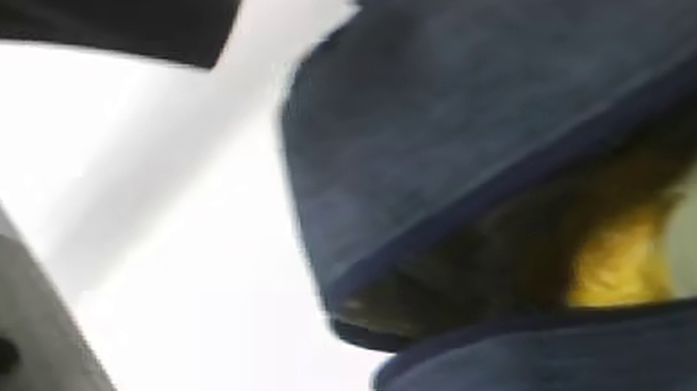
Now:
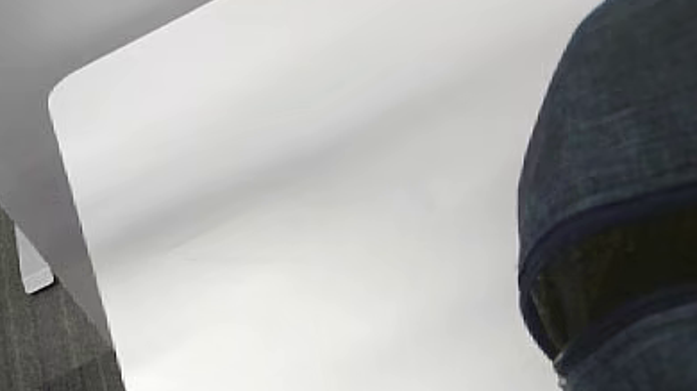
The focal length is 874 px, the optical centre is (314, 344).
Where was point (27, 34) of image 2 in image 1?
out of view
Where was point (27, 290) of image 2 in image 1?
hidden
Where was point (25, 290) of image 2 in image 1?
hidden
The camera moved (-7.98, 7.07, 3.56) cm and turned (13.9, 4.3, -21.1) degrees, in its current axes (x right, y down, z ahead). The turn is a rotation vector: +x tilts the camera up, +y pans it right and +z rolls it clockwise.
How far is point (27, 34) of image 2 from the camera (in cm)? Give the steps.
In image 1: out of view, so can't triangulate
Estimated depth ~ 67.4 cm
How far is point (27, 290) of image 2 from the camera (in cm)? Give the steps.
In image 1: hidden, so can't triangulate
Estimated depth ~ 169.1 cm
